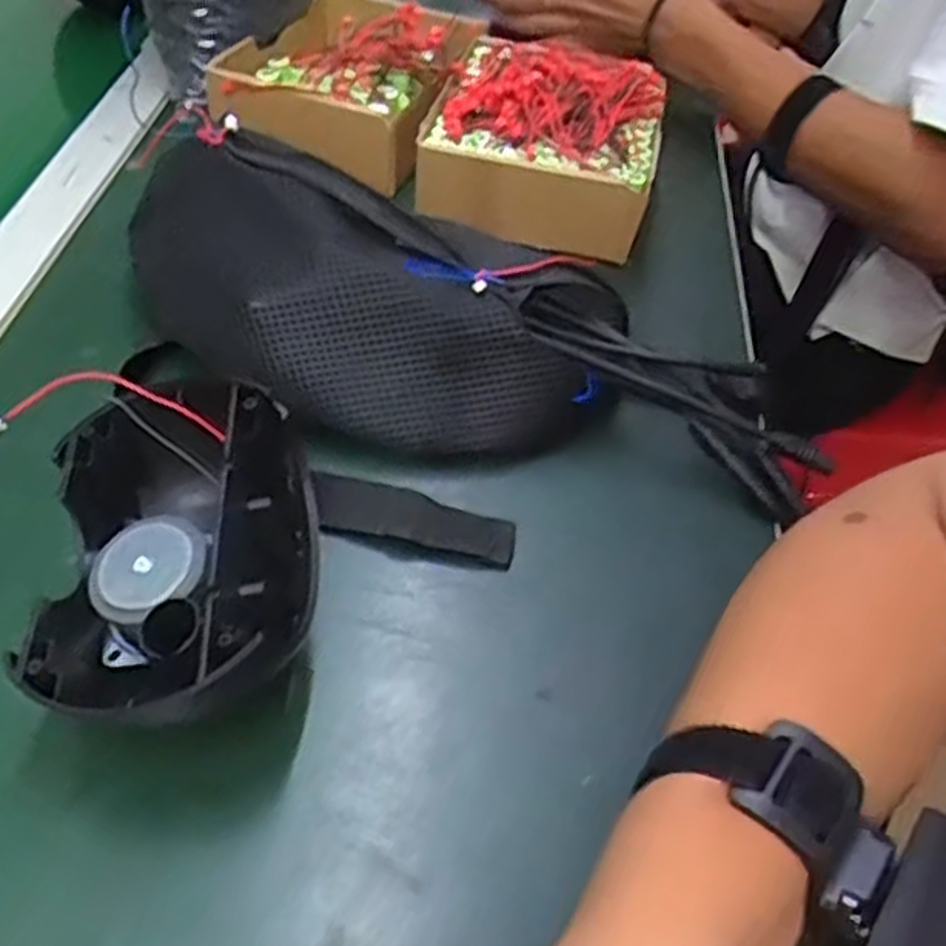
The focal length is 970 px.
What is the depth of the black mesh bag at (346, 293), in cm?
47.8
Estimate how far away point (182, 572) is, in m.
0.321
